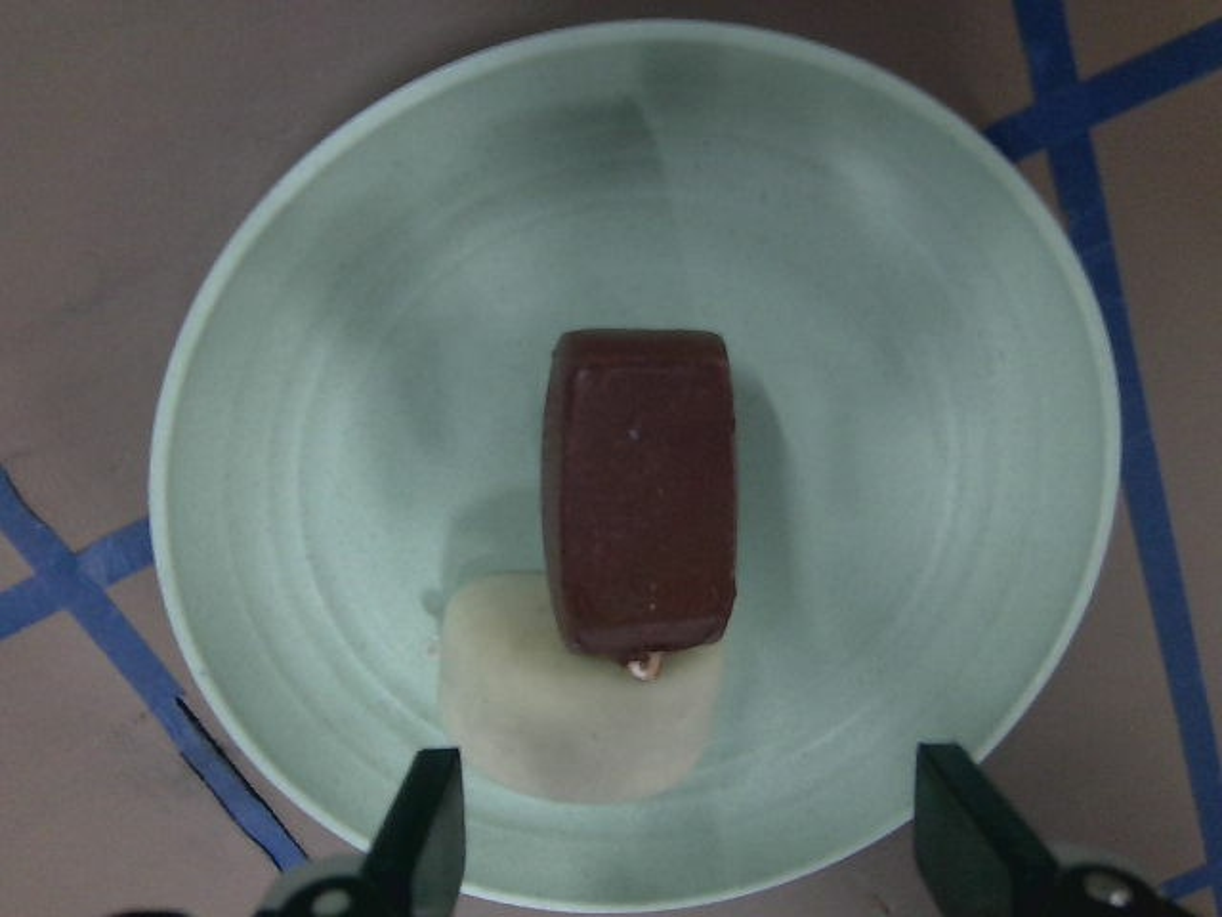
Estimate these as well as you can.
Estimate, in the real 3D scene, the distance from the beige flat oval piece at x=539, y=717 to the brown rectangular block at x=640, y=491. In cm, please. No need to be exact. 6 cm
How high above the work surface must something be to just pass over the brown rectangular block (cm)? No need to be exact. 5 cm
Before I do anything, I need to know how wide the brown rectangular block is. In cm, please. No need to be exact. 3 cm
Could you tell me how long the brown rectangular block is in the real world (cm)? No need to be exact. 6 cm
